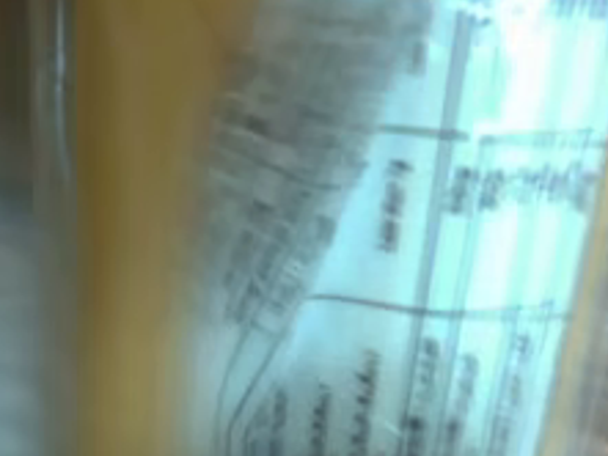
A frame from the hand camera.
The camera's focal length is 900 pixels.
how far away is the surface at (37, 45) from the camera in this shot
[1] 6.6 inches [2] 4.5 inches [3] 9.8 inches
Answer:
[2] 4.5 inches
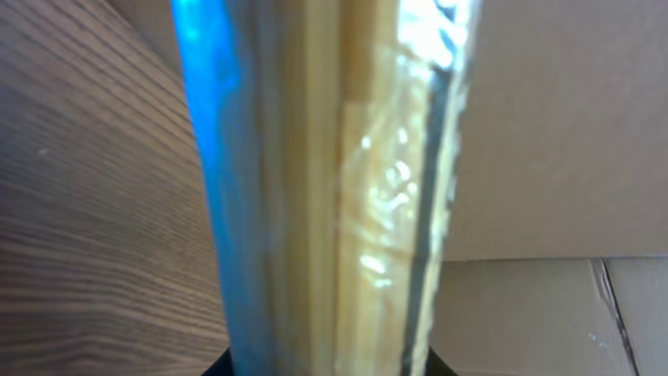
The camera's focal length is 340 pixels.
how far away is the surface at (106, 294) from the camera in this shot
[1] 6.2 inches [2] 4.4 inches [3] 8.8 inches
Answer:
[1] 6.2 inches
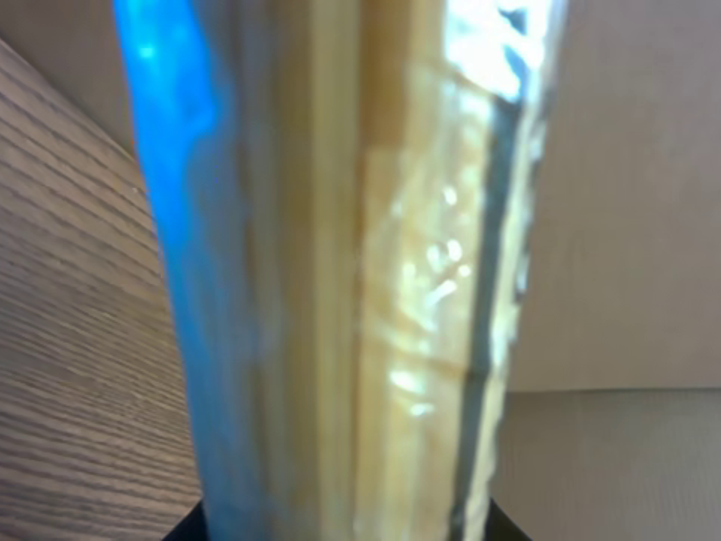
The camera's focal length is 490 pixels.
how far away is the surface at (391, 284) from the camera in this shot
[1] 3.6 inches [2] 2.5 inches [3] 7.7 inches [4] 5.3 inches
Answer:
[2] 2.5 inches
